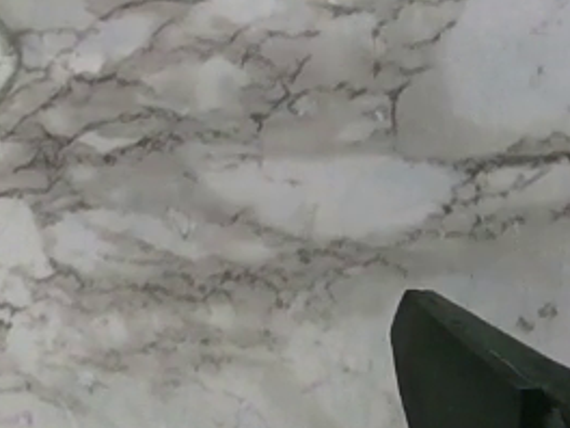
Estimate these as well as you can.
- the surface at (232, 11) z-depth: 28 centimeters
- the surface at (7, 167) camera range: 32 centimeters
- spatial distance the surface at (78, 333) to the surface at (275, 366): 7 centimeters
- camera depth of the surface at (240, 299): 30 centimeters
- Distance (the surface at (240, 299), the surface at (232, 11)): 9 centimeters
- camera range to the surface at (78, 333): 32 centimeters
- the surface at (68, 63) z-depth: 30 centimeters
